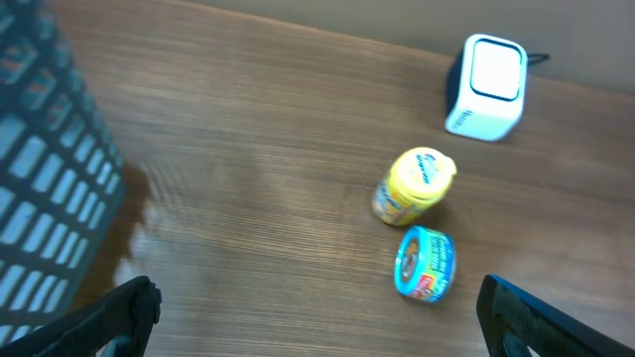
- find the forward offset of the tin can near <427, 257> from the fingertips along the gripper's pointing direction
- 17.1 cm ahead.
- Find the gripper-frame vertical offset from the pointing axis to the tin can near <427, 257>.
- The gripper should go 12.9 cm down.
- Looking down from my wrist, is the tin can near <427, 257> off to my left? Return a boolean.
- False
